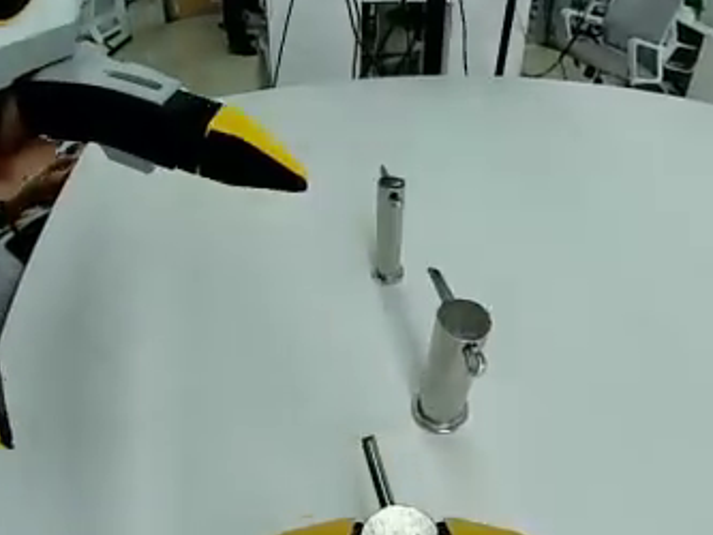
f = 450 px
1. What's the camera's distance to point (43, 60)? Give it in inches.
Approx. 5.5 in.
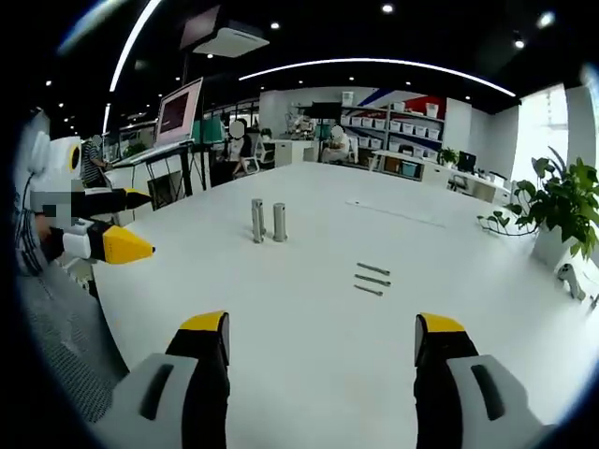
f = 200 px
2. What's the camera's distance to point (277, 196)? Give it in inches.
Approx. 21.9 in.
